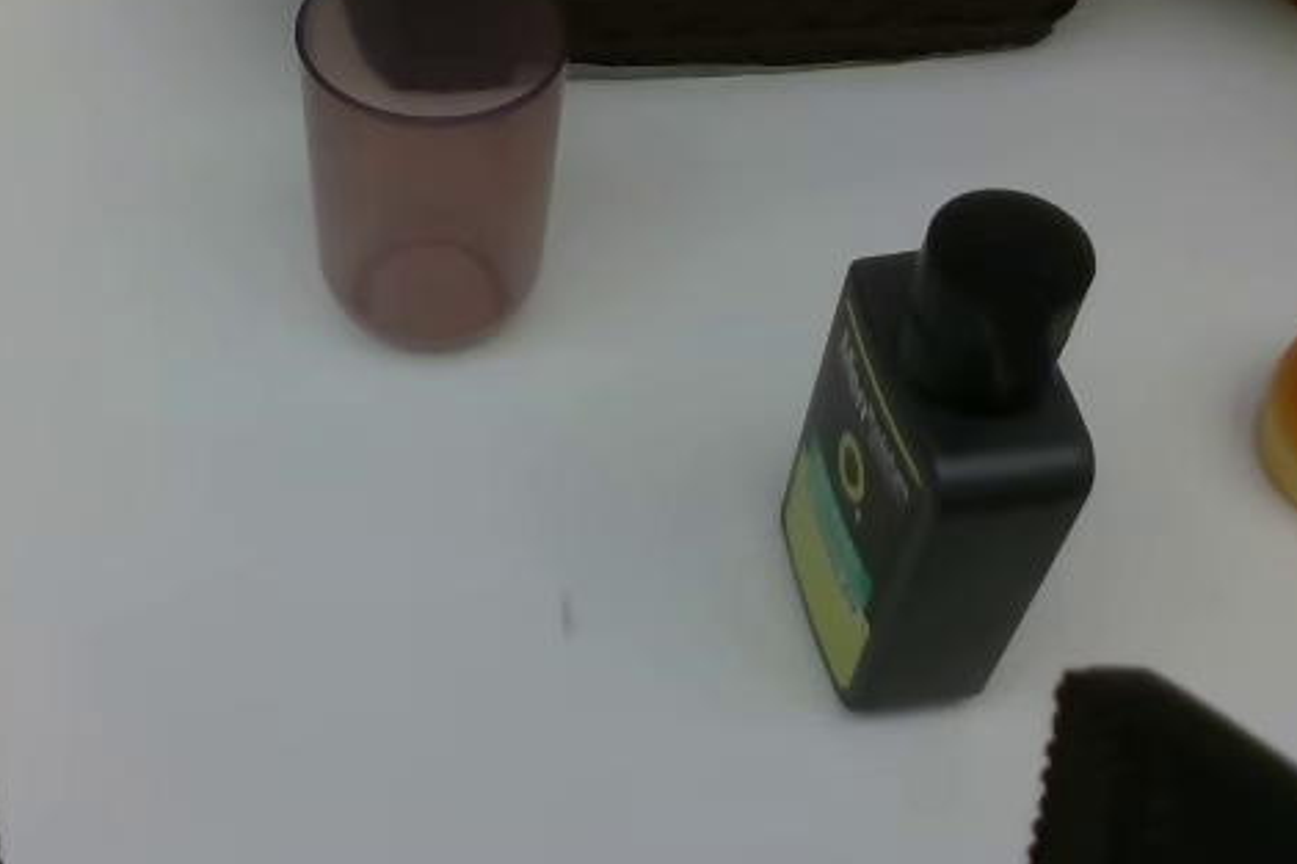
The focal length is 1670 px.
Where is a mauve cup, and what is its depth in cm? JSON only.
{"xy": [434, 45], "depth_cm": 43.8}
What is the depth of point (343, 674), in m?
0.408
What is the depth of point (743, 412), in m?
0.463
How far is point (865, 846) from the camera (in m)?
0.386
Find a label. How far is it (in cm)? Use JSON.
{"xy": [856, 478], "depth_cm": 37.3}
